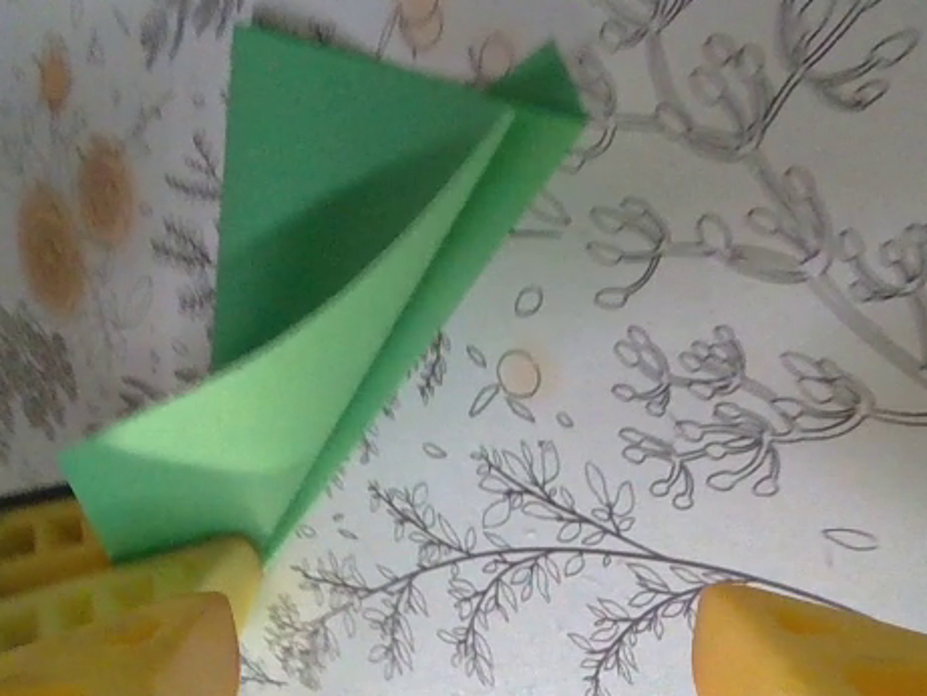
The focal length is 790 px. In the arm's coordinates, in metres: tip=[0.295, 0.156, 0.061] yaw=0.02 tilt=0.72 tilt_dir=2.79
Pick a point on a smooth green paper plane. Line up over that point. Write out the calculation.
Smooth green paper plane: at (381, 180)
Spot straight below the gripper: (650, 494)
Error right in the image ≈ -0.054 m
Error up in the image ≈ 0.052 m
Image right, in the arm's axes = (cos(yaw), sin(yaw)) = (cos(0.02), sin(0.02)) = (1.000, 0.020)
Image up, in the arm's axes = (-sin(yaw), cos(yaw)) = (-0.020, 1.000)
Move = error right × image right + error up × image up = -0.054 × (1.000, 0.020) + 0.052 × (-0.020, 1.000) = (-0.055, 0.051) m
New position = tip + move = (0.295, 0.156) + (-0.055, 0.051) = (0.240, 0.207) m
Distance to move = √((-0.055)² + 0.051²) = 0.075 m
Lined up to begin with (within 0.02 m)? 0.075 ≥ 0.02, so no
